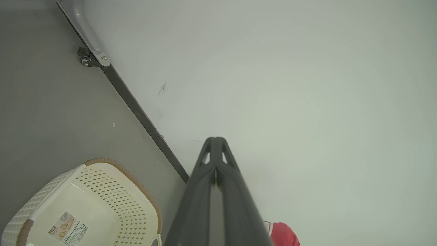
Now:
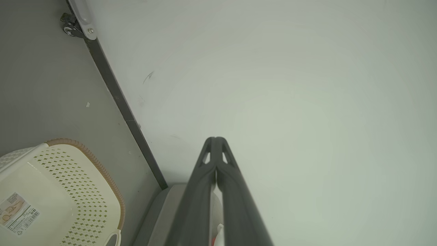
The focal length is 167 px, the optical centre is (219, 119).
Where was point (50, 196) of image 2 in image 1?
[94, 211]
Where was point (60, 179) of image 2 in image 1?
[101, 194]
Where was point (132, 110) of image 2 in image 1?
[153, 123]
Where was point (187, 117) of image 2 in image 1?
[204, 121]
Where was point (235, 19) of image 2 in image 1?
[231, 18]
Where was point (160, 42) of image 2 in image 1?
[166, 55]
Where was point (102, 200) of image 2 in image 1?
[140, 209]
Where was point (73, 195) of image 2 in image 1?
[114, 208]
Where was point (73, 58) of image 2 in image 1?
[94, 86]
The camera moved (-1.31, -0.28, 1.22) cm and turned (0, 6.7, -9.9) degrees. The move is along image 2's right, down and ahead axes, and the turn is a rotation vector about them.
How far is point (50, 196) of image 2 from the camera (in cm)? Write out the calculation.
Same point in image 1: (94, 211)
Lens distortion: too large to triangulate
Estimated depth ≈ 37.6 cm
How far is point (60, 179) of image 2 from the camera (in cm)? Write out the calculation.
Same point in image 1: (101, 194)
Lens distortion: too large to triangulate
Estimated depth ≈ 38.7 cm
